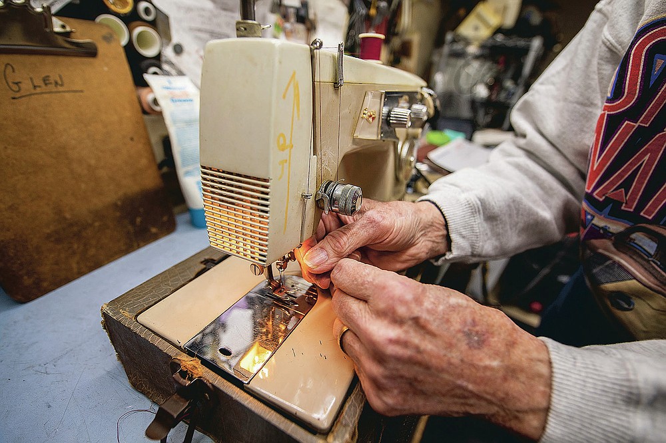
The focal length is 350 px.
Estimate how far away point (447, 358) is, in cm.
18.9
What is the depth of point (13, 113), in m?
0.29
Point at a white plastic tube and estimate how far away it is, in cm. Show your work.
Position in the image: (182, 136)
Opposite edges: (171, 76), (200, 226)
Size in the image = √((200 - 171)² + (226 - 76)²) = 153 px
Real size ≈ 17.9 cm
Depth = focal length · real size / size in the image = 350 · 17.9 / 153 = 40.9 cm
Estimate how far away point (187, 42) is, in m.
0.43
